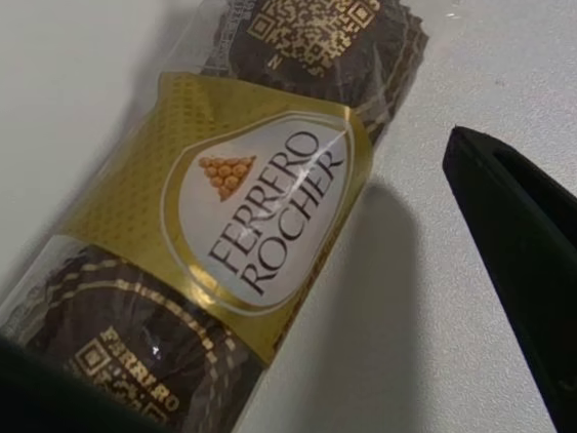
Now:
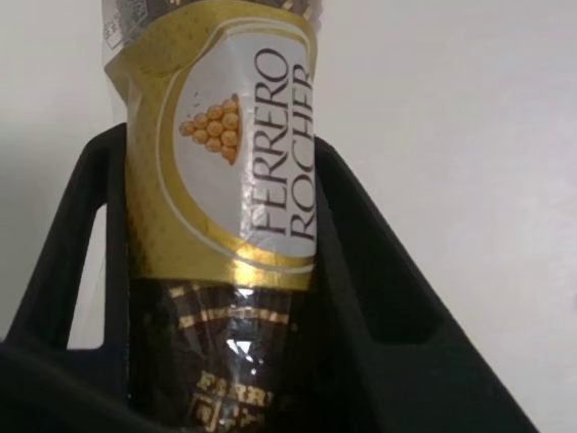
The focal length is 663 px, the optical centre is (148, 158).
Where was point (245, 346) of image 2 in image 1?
moved
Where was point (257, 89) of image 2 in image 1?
moved
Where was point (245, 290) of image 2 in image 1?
moved
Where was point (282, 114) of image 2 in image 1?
moved
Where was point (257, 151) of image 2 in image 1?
moved
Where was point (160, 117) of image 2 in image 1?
moved
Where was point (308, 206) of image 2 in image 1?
on the gripper
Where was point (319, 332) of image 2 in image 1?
on the gripper
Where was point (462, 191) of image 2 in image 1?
out of view
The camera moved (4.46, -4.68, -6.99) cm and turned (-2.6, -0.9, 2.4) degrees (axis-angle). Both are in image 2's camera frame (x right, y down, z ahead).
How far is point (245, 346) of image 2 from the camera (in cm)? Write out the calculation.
Match in image 1: it moved, so can't triangulate
Estimated depth ≈ 8.3 cm
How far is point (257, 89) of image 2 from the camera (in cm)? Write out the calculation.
Match in image 1: it moved, so can't triangulate
Estimated depth ≈ 9.1 cm
